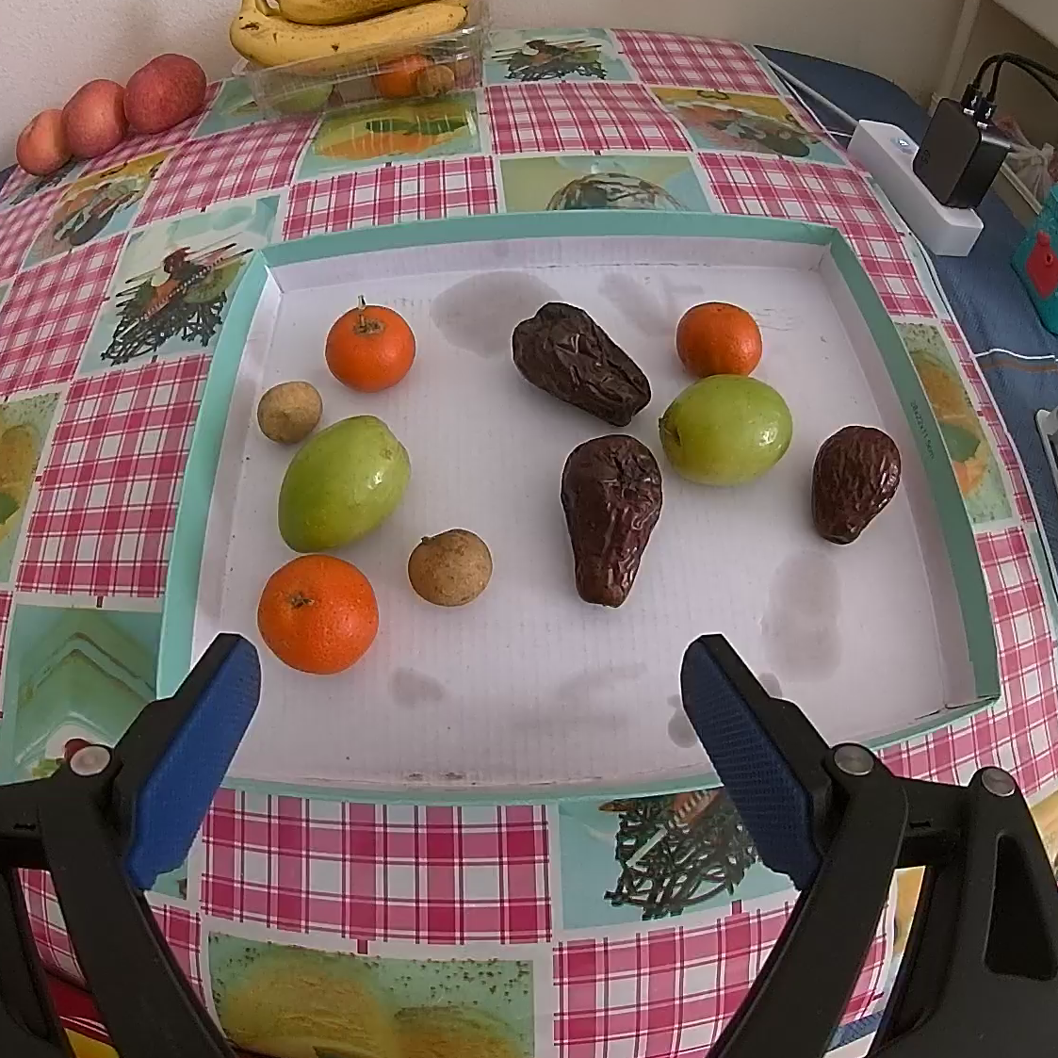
Out of the orange at (316, 614) and the small brown fruit at (448, 566), which is larger in reality? Answer: The orange.
Hey, quick question: would the wrinkled dark fruit at (610, 514) be narrow enough for the gripper if the fingers open to 1 cm? Answer: No.
Keeping the orange at (316, 614) where it is, which way must the wrinkled dark fruit at (610, 514) be moved to reach it, right or left? Answer: Left.
In the wrist camera image, does the tray at (878, 339) need to be moved right or left to be at the orange at (316, 614)? Answer: Left.
To land on the tray at (878, 339), should the small brown fruit at (448, 566) move up or down on screen? Answer: Up.
Going from the orange at (316, 614) to the green mango at (343, 481), what are the camera-frame left/right, up/down and forward/back distances? Report lengths in cm. Answer: 0.5 cm to the right, 4.0 cm up, 1.8 cm forward.
The wrinkled dark fruit at (610, 514) is where the small brown fruit at (448, 566) has to end up. Which way does it move, left or right? Answer: Right.
